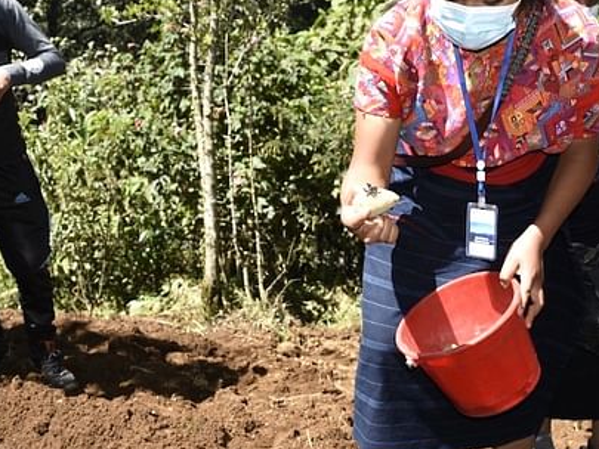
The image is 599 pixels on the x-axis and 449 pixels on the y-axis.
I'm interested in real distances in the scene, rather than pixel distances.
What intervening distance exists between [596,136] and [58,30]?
45.4 feet

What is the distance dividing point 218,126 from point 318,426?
232 centimetres

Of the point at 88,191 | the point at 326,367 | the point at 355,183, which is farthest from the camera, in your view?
the point at 88,191

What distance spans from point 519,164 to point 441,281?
0.35m

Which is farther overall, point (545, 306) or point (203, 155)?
point (203, 155)

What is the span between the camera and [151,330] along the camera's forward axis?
5398mm

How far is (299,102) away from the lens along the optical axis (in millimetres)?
5813

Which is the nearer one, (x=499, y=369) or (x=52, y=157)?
(x=499, y=369)

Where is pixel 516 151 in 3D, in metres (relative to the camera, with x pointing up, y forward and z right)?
(0.18, 2.73, 0.52)

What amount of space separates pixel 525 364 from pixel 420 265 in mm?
367

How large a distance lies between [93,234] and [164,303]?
0.55 metres

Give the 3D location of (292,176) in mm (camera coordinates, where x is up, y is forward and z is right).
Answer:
(257, 5977, -41)

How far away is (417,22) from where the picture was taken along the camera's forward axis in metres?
2.62

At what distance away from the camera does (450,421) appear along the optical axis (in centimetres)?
298

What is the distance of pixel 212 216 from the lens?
18.5 ft

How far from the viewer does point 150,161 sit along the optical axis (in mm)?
5946

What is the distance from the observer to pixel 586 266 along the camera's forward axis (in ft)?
10.0

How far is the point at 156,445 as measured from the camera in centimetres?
362

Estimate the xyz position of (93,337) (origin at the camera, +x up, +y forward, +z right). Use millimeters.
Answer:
(-524, 5115, -952)

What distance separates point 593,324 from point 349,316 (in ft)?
9.83

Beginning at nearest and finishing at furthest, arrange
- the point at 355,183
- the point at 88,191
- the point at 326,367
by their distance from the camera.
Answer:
the point at 355,183
the point at 326,367
the point at 88,191

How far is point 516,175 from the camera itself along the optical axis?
283cm

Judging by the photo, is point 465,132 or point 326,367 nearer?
point 465,132
